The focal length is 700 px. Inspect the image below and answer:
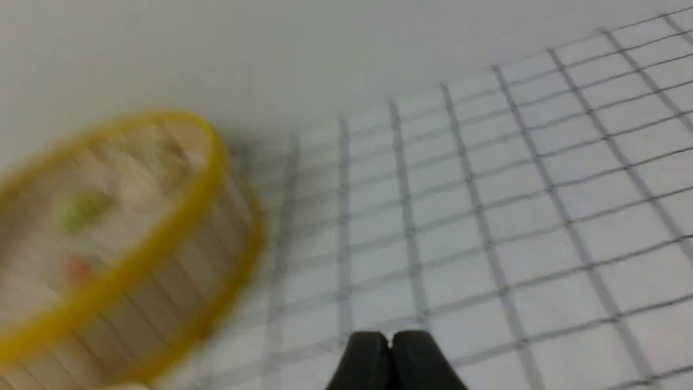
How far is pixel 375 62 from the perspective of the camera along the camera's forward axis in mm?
602

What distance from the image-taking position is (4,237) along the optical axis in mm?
535

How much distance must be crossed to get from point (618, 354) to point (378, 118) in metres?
0.330

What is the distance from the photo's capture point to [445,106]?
0.586 meters

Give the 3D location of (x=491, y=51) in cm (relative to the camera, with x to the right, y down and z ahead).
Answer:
(12.6, -12.4, 60.4)

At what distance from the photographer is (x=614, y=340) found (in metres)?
0.335

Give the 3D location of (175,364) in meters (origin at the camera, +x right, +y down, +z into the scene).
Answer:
(-0.108, 0.108, 0.443)

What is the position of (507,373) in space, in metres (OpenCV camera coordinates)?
(0.080, 0.088, 0.344)

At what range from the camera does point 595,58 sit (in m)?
0.567

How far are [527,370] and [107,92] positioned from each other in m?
0.419

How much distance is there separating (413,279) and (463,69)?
25.4cm

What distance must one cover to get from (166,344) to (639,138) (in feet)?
1.092

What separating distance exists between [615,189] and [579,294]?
0.090 metres

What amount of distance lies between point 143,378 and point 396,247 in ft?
0.588

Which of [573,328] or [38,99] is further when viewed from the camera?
[38,99]

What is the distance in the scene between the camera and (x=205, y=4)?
54.2 centimetres

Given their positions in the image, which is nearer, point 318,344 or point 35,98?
point 318,344

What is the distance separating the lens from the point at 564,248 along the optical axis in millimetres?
399

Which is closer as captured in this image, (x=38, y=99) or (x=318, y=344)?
(x=318, y=344)

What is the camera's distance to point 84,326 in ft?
1.346

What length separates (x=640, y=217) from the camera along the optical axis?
1.306 feet
